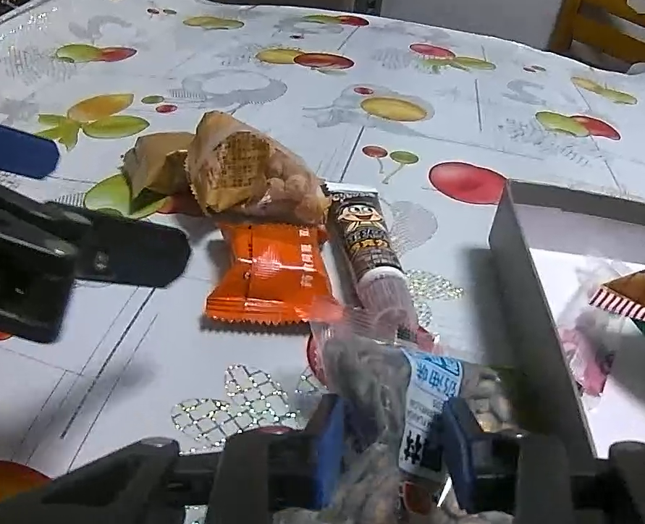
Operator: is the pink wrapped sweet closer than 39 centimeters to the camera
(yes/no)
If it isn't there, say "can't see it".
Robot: Yes.
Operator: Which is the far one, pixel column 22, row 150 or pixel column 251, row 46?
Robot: Pixel column 251, row 46.
